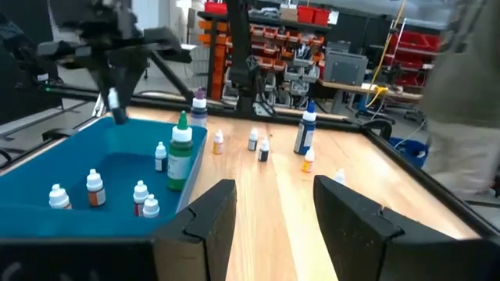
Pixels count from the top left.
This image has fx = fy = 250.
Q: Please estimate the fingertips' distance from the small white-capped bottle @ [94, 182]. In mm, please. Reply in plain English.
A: Right now, the small white-capped bottle @ [94, 182] is 288 mm from the gripper tips.
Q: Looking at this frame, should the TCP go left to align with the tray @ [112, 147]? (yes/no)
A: Yes.
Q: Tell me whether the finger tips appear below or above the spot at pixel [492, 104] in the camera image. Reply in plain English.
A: The finger tips appear below the spot at pixel [492, 104] in the camera image.
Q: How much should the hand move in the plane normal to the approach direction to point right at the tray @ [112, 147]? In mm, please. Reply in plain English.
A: In the tool frame, pointing the fingers straight at the tray @ [112, 147] calls for a shift of 260 mm to the left and 112 mm down.
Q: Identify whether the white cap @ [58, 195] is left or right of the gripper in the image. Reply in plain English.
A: Relative to the gripper, the white cap @ [58, 195] is on the left.
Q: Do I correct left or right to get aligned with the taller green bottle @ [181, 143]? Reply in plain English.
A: Relative to the end effector, the taller green bottle @ [181, 143] falls on the left.
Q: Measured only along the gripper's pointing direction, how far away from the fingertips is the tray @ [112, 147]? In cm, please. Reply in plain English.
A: Projected onto the approach axis, the distance from the fingertips to the tray @ [112, 147] comes to 32.0 cm.
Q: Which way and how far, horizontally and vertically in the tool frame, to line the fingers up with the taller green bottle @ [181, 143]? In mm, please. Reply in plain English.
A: In the gripper's own frame, pointing the fingers straight at the taller green bottle @ [181, 143] calls for a shift of 107 mm to the left and 68 mm down.
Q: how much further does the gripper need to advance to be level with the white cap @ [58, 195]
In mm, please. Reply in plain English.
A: Along where the gripper points, the separation between its tips and the white cap @ [58, 195] is 134 mm.
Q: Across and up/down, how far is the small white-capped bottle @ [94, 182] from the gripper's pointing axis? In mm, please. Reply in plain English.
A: Aligning the claw with the small white-capped bottle @ [94, 182] in the gripper's frame takes 205 mm to the left and 100 mm down.
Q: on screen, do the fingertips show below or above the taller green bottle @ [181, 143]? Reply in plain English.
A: In the 2D image, the fingertips are below the taller green bottle @ [181, 143].
